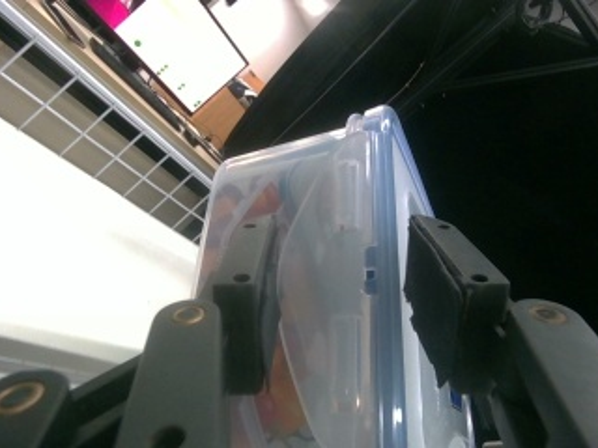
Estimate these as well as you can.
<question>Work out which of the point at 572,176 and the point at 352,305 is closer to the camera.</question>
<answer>The point at 352,305.</answer>
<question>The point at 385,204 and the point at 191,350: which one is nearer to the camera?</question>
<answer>The point at 191,350.</answer>
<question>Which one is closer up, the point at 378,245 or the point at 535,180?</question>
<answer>The point at 378,245.</answer>
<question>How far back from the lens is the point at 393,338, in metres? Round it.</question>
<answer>0.09 meters.</answer>
